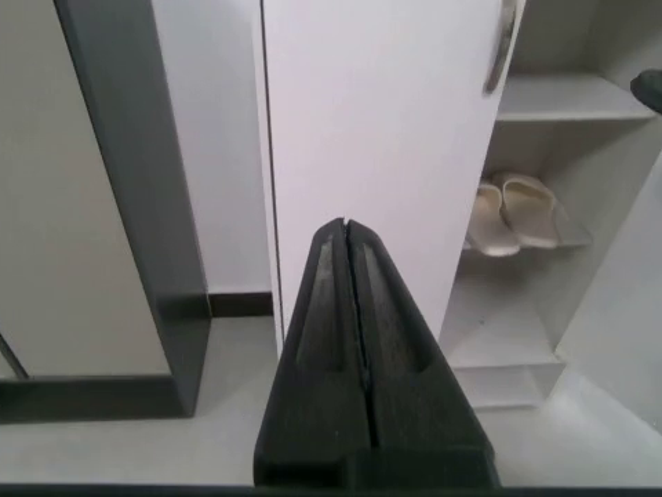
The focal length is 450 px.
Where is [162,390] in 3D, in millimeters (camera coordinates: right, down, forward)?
(-289, 240, 763)

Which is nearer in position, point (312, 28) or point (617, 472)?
point (312, 28)

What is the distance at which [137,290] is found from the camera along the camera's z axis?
0.61 m

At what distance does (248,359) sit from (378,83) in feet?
2.10

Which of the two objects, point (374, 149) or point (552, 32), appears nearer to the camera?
point (374, 149)

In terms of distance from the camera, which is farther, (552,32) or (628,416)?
(628,416)

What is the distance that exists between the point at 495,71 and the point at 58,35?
414 millimetres

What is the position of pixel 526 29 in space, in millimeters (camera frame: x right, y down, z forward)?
(288, -324, 698)

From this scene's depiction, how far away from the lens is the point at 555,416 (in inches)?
33.72

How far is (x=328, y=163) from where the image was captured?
0.51 metres

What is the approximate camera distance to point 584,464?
79.9cm

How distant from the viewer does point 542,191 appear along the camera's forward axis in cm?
73.6

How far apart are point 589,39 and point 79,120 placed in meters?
0.70

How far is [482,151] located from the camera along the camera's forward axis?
51.5 cm

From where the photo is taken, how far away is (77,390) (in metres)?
0.79

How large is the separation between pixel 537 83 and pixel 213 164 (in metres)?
0.52

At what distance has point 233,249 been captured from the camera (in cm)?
90.8

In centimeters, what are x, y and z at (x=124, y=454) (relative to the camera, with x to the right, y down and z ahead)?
(-35.6, 35.5, 76.7)

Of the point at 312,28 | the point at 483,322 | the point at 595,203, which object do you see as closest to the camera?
the point at 312,28

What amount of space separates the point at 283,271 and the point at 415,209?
0.19 metres

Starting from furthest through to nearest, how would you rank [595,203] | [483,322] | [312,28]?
[483,322] > [595,203] > [312,28]

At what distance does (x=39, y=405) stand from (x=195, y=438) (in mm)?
294

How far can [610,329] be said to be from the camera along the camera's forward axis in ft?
2.22
